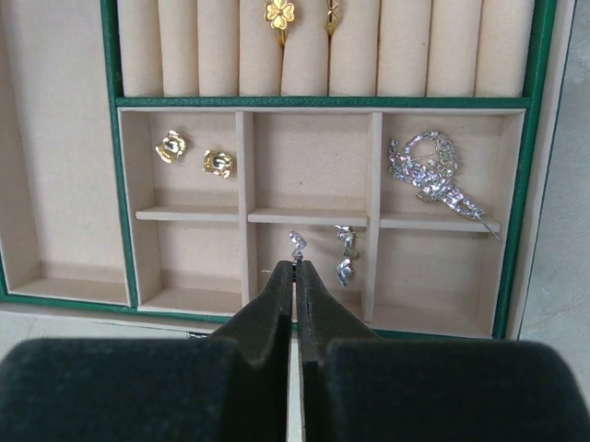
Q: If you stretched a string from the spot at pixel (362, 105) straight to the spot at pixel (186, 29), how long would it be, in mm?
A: 68 mm
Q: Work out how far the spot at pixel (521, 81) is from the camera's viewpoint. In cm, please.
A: 12.8 cm
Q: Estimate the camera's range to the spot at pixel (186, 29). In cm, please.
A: 14.3 cm
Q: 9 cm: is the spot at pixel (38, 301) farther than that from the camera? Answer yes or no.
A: yes
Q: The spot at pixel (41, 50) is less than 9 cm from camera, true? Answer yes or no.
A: no
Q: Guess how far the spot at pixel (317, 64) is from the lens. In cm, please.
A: 13.8 cm
